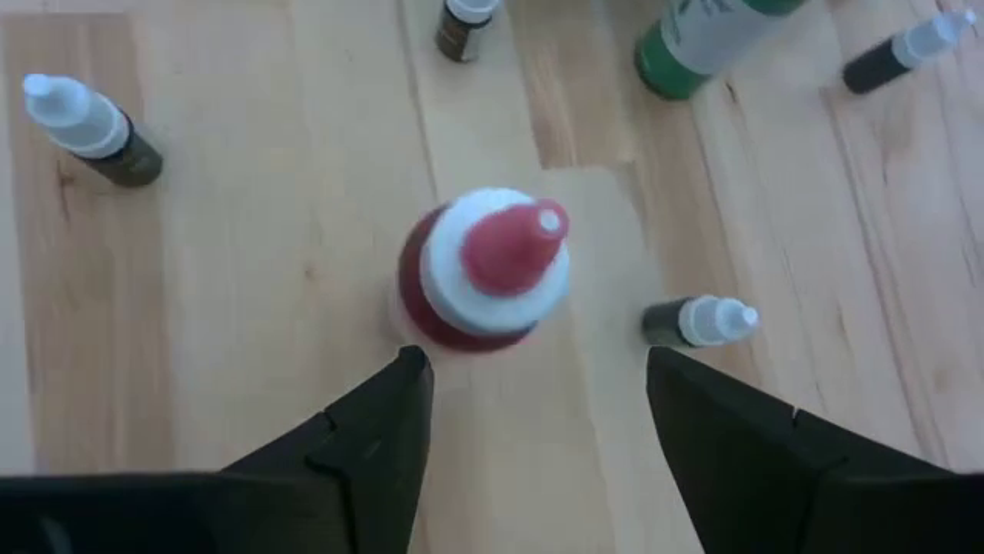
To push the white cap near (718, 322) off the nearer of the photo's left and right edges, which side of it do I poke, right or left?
Left.
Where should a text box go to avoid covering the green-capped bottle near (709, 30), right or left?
Left.
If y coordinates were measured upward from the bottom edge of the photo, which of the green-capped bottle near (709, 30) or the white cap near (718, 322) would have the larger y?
The green-capped bottle.
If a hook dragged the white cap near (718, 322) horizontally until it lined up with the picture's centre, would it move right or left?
Left.
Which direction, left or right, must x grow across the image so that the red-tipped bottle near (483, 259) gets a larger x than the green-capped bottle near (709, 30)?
Left.
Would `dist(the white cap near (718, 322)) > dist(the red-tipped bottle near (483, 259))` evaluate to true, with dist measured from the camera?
Yes.
